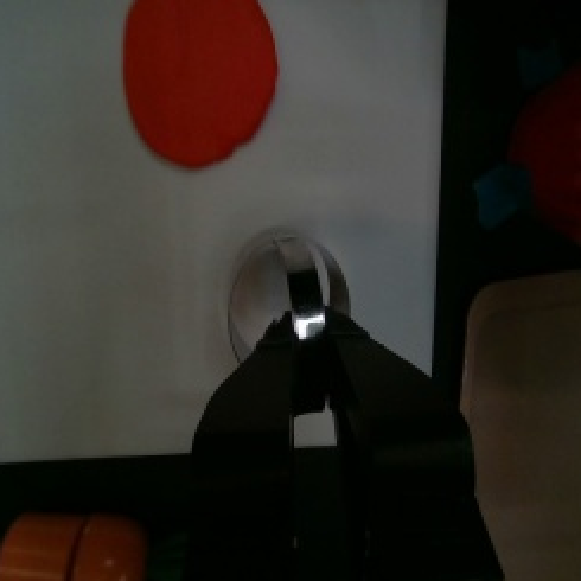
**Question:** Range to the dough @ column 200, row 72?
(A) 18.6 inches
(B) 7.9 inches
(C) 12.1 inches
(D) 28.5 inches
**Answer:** (B)

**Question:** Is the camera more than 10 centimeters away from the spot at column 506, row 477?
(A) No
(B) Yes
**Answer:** (B)

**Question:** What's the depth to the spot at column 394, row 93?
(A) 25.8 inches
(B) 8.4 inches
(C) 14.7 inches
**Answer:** (B)

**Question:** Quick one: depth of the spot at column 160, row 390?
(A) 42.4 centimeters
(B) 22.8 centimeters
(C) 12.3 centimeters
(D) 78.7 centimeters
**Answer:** (B)

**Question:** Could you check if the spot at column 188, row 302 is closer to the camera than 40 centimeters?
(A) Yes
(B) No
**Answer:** (A)

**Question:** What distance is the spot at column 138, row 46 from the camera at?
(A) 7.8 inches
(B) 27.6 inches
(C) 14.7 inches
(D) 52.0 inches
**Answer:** (A)

